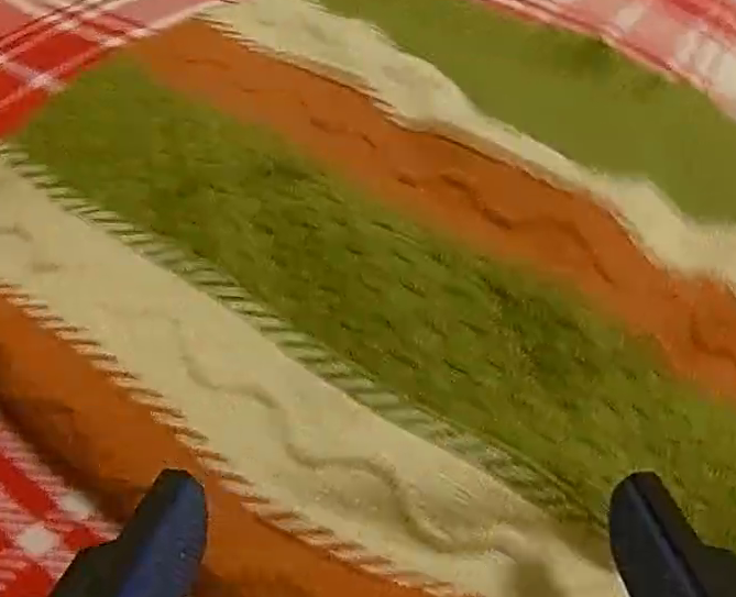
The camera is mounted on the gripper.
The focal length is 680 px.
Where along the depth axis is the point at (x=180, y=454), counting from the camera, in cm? 13.6 centimeters
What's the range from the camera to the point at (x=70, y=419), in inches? 5.4 inches
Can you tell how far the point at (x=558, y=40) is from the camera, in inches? 10.5 inches
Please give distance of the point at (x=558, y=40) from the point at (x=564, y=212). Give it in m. 0.126 meters
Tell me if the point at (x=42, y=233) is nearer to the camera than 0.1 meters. no
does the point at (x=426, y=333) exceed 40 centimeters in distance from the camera no
